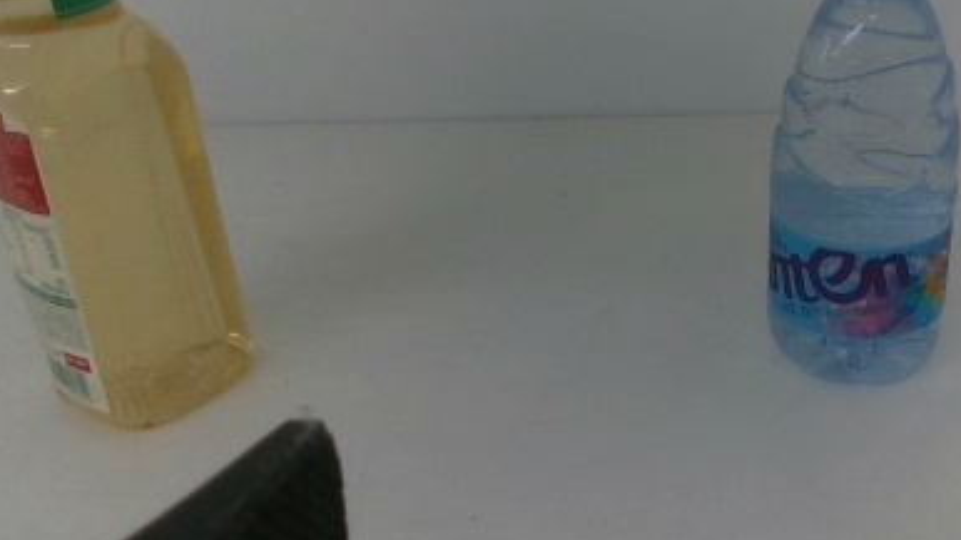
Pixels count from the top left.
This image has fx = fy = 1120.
Along the approach direction, how far must the gripper still advance to reach the juice bottle? Answer in mm.
236
How far should the hand move laterally to line up with the juice bottle? Answer in mm. Use signs: + is right.
-176
